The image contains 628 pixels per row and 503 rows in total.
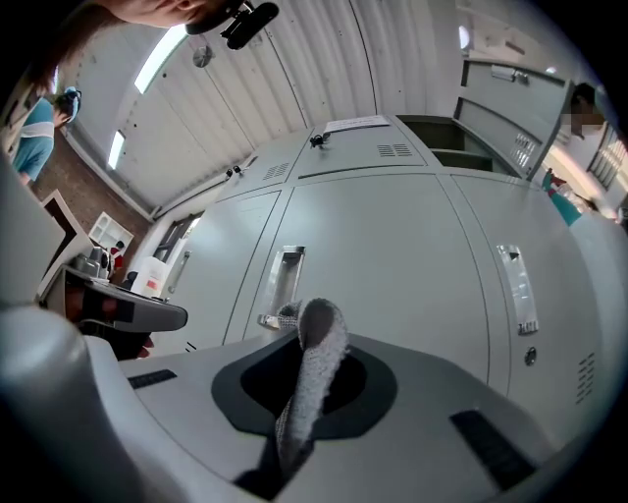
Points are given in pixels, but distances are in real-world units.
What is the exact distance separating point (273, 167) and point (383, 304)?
424mm

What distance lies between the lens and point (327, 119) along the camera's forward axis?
3.764 feet

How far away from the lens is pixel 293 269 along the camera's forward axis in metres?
0.183

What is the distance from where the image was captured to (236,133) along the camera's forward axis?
4.341 feet

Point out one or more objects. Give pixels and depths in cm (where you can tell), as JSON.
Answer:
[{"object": "door", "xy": [392, 264], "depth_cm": 14.6}, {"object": "cloth", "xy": [314, 358]}]

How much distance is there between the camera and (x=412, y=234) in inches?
6.11

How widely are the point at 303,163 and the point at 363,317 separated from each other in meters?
0.351

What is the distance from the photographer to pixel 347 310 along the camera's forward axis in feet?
0.454

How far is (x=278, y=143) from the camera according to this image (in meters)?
0.504

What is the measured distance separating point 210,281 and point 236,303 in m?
0.085

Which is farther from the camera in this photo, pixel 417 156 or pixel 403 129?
pixel 403 129

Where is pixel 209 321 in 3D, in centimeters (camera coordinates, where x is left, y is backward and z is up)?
(15.3, -18.3, -10.0)

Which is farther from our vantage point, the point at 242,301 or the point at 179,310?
the point at 242,301

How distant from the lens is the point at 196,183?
1.996m

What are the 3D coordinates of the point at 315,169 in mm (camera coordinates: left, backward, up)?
(-7, -294, 184)

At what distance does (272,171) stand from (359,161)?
23.2 cm

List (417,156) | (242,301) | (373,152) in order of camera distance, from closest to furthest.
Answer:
1. (242,301)
2. (417,156)
3. (373,152)

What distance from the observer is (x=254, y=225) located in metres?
0.258
